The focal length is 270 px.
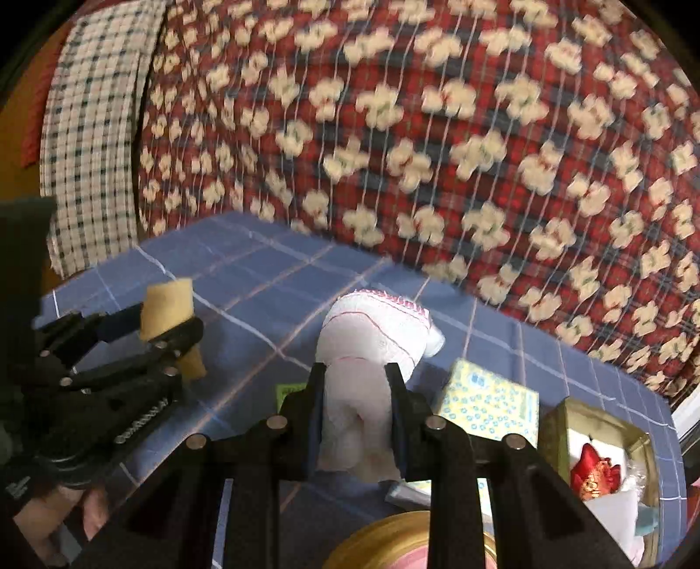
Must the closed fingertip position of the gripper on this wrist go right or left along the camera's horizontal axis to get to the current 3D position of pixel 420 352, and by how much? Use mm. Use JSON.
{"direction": "right", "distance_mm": 35}

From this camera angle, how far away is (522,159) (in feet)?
0.913

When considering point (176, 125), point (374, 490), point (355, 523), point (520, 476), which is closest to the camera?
point (520, 476)

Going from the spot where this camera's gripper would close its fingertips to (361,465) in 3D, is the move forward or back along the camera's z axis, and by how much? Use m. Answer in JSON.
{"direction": "back", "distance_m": 0.033}

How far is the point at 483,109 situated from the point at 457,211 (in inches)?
6.42

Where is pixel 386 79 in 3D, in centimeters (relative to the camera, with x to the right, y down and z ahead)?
(4.9, -32.5, 29.2)

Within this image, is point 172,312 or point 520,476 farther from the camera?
point 172,312

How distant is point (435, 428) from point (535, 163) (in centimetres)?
37.9

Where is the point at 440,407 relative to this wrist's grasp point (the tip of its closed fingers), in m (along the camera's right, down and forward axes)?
(0.062, 0.040, 0.048)

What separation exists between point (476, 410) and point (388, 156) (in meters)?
0.351

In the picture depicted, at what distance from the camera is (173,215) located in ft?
2.150

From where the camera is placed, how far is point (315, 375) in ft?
0.352

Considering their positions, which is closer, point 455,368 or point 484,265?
point 455,368

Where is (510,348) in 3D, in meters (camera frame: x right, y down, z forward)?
(0.224, 0.067, 0.333)

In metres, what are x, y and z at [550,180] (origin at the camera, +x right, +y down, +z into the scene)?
(0.277, -0.170, 0.274)

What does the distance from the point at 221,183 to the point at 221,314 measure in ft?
1.478

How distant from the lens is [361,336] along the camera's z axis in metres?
0.126

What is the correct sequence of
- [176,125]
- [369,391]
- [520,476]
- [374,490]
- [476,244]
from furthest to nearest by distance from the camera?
[176,125] > [476,244] > [374,490] > [369,391] > [520,476]

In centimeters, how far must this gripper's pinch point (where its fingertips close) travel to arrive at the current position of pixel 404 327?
3.5

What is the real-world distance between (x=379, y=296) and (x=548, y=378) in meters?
0.316

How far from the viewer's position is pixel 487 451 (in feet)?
0.214

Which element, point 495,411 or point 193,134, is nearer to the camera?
point 495,411

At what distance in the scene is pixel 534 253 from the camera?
0.341 meters

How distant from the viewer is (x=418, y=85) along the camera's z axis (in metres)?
0.280

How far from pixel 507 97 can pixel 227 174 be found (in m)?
0.590

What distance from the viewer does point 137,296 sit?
265 millimetres

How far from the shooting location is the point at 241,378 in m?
0.219
